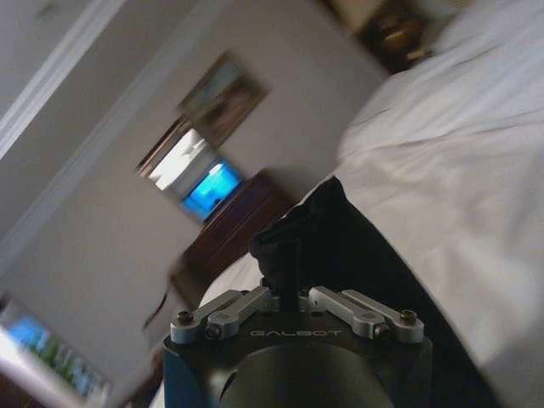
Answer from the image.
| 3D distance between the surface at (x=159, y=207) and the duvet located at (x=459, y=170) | 3.55 m |
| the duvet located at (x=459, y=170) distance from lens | 0.53 m |
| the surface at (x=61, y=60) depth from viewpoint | 2.54 m |
